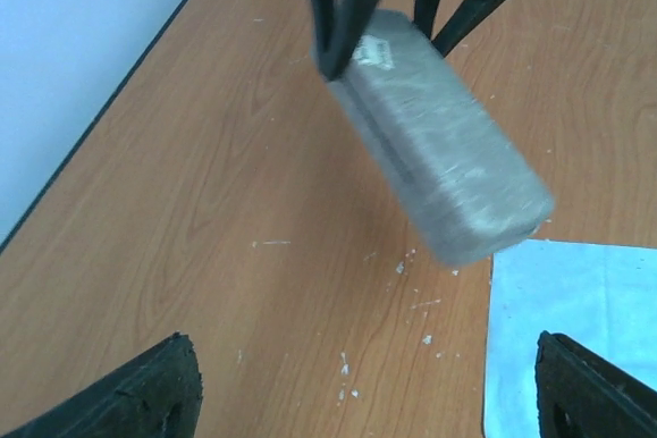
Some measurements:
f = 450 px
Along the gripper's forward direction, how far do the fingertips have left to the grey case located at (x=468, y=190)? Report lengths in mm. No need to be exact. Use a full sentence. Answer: The fingertips would draw even with the grey case after a forward move of 109 mm.
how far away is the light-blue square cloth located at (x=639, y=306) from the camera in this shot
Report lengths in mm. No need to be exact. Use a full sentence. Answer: From where the picture was taken, the light-blue square cloth is about 282 mm away.
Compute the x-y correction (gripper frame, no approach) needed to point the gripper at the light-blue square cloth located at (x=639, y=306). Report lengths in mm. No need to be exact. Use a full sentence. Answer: Aligning the claw with the light-blue square cloth located at (x=639, y=306) in the tool frame takes 177 mm right and 109 mm down.
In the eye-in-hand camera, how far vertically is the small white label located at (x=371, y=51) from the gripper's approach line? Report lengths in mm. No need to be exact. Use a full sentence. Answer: The TCP, moving up or down in the tool frame to center on the small white label located at (x=371, y=51), needs to go 45 mm up.
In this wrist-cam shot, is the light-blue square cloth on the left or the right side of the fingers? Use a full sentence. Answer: The light-blue square cloth lies to the gripper's right.
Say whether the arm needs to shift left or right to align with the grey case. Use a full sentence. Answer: For alignment with the grey case, the direction of travel is right.
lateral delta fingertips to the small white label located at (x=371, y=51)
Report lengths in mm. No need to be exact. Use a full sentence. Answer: Relative to the jaws, the side-to-side position of the small white label located at (x=371, y=51) is 3 mm right.
